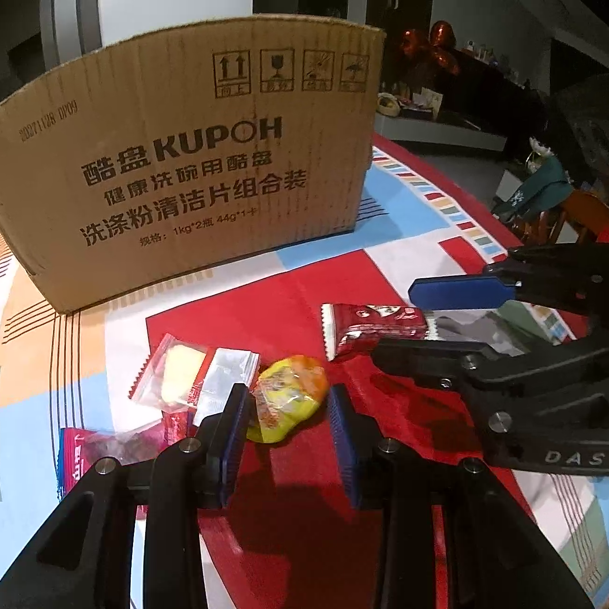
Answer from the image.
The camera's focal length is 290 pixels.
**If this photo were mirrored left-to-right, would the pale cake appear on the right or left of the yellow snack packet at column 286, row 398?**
Right

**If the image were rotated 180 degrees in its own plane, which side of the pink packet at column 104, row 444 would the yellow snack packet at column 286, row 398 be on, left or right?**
Left

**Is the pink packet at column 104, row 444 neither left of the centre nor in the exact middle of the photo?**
No

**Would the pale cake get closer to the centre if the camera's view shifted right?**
No

